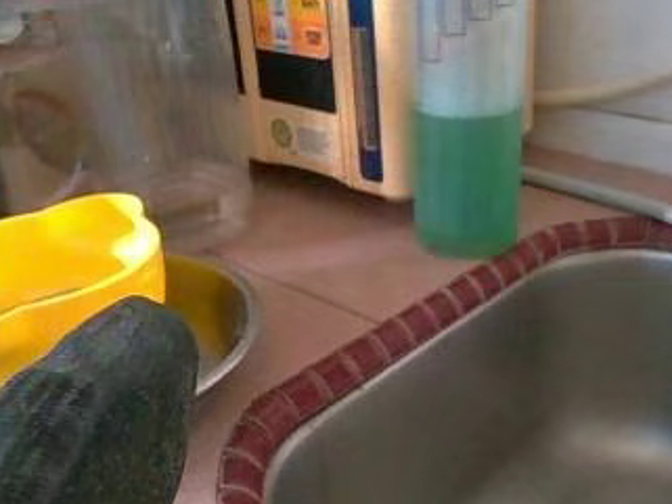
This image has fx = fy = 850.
<question>Please give distance of the shallow steel dish at (214, 314) from the yellow bowl at (24, 279).</question>
<answer>9.2 centimetres.</answer>
<question>How far is the shallow steel dish at (214, 314) from where the picture was taken?</question>
<answer>39.0 centimetres.</answer>
<question>What is the depth value of the yellow bowl at (24, 279)?</question>
<answer>40.4 centimetres.</answer>
<question>What's the camera's distance to the spot at (484, 459)?</question>
<answer>47.1 centimetres.</answer>
<question>Tell me the distance between the camera and the spot at (421, 272).</question>
<answer>45.4 centimetres.</answer>
<question>In the actual world, the spot at (304, 159) is how far from the spot at (308, 473)?</question>
<answer>23.4 centimetres.</answer>
<question>Quick one: how much further out is the spot at (264, 226) than the spot at (178, 448)?</question>
<answer>42.4 centimetres.</answer>
<question>What's the range from the camera to the spot at (304, 159)?</question>
<answer>53.6 centimetres.</answer>
